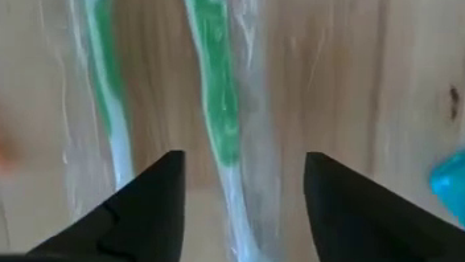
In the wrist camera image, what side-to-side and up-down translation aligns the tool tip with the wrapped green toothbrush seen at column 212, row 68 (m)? Left: 0.009 metres; up: 0.019 metres
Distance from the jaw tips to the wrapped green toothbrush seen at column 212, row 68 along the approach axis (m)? Around 0.025 metres
